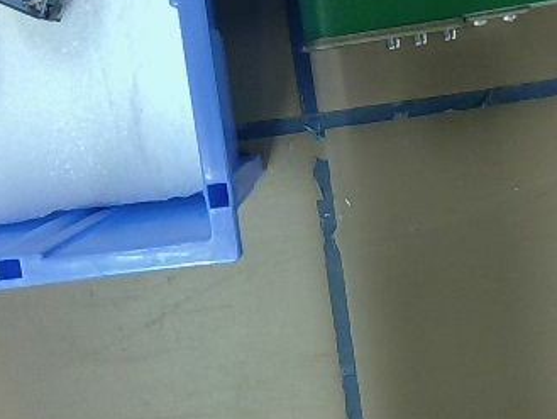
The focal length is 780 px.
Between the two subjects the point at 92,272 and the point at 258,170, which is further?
the point at 258,170

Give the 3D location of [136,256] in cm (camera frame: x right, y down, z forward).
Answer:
(-6.2, 2.1, 34.5)

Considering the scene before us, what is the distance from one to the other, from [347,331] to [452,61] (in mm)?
175

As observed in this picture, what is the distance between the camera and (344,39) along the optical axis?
1.276 ft

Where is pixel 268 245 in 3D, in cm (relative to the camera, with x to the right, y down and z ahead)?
(-0.6, 2.2, 48.2)

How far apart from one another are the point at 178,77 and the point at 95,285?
0.14 metres

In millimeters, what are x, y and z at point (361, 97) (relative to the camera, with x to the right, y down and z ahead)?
(49, -66, 465)

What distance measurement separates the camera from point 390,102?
464 millimetres

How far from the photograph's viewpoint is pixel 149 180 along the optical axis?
45.1 cm

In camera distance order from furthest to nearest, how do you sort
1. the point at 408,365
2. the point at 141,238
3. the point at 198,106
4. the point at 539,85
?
the point at 408,365, the point at 539,85, the point at 141,238, the point at 198,106

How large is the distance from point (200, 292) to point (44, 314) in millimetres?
99

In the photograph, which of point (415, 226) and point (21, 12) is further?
point (415, 226)

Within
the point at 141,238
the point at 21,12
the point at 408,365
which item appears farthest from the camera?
the point at 408,365

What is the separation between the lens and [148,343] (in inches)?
19.53

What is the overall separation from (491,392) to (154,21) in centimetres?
30.1

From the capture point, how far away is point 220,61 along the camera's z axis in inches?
16.95

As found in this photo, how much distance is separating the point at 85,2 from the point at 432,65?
0.20 meters

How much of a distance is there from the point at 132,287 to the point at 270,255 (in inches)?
3.45

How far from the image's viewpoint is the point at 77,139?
0.45 metres

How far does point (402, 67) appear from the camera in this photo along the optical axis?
1.512 ft

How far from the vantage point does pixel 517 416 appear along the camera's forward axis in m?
0.49

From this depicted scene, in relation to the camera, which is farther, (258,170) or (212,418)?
(212,418)

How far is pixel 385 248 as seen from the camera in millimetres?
477
